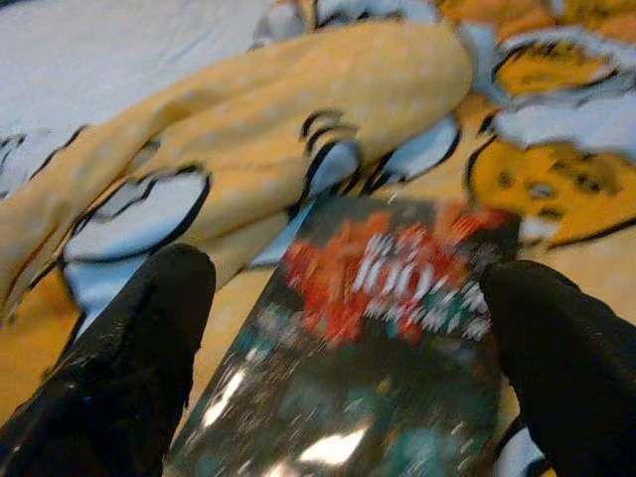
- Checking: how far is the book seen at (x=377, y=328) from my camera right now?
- Approximately 0.227 meters.
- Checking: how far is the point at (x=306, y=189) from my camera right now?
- Approximately 0.289 meters.
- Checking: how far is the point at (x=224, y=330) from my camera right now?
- Approximately 0.251 meters.
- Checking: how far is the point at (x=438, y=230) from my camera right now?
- Approximately 0.264 meters.
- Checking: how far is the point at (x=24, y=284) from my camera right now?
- Approximately 0.296 meters.
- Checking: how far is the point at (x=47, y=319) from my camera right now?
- Approximately 0.242 meters.
